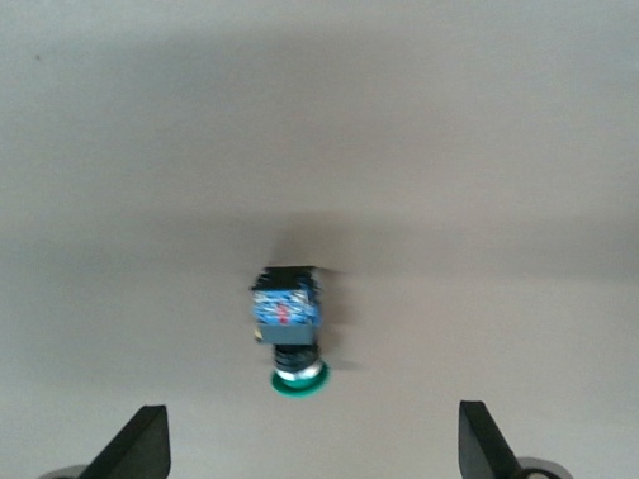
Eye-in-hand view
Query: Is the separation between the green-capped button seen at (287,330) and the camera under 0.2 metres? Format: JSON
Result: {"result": false}
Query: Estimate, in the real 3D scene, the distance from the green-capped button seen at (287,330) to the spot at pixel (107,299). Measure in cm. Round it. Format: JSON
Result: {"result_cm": 14}
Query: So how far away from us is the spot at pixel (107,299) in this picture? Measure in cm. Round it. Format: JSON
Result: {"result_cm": 35}
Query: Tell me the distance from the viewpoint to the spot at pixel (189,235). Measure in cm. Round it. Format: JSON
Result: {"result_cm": 31}
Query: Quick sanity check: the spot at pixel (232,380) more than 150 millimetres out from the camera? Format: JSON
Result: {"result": true}
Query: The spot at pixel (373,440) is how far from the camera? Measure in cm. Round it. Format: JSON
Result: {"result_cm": 36}
